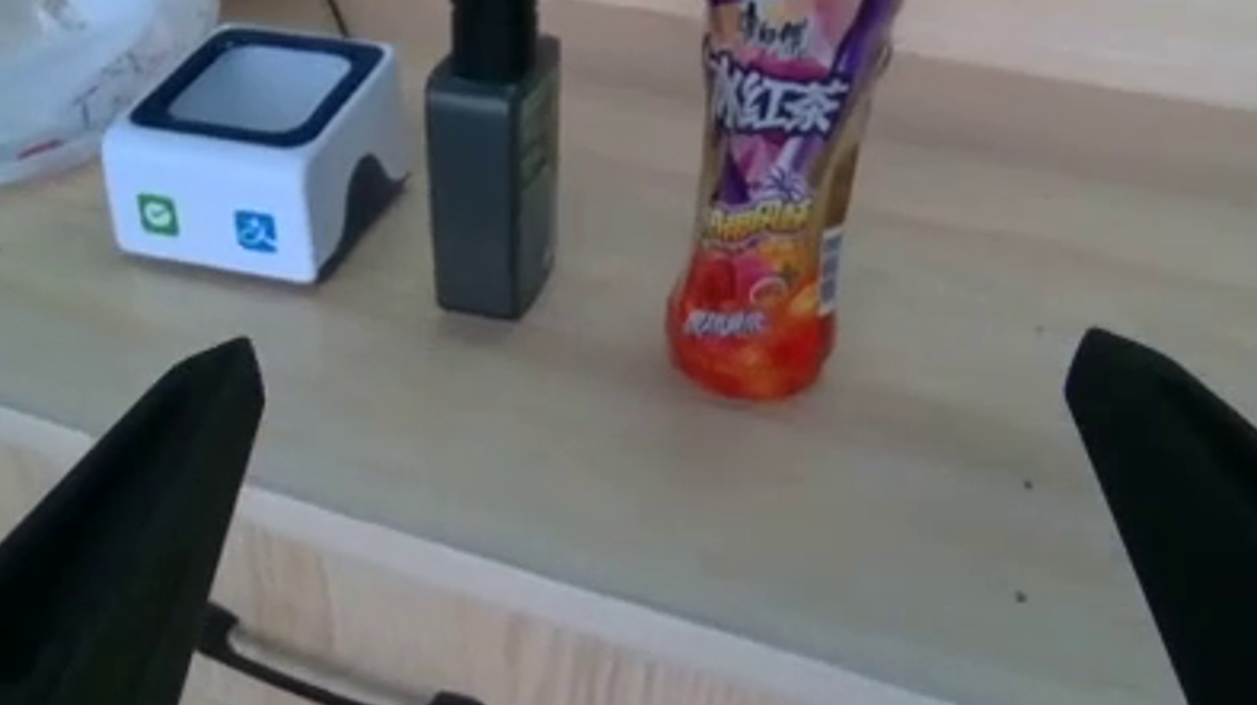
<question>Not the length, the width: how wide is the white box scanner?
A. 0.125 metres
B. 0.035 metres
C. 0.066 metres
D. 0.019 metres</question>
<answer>A</answer>
